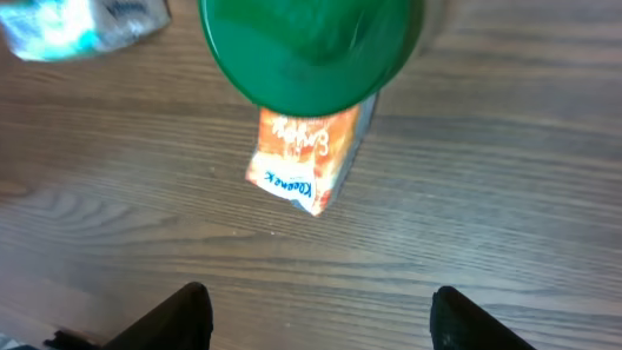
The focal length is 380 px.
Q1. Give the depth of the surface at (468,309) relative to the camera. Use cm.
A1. It's 7.6 centimetres away.

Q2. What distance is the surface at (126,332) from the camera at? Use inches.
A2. The depth is 2.7 inches.

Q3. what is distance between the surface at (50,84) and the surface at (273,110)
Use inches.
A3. Somewhere around 10.2 inches.

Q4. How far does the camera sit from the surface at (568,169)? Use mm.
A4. About 170 millimetres from the camera.

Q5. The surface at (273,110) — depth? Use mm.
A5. About 116 millimetres.

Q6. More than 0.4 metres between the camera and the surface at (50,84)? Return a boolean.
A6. False

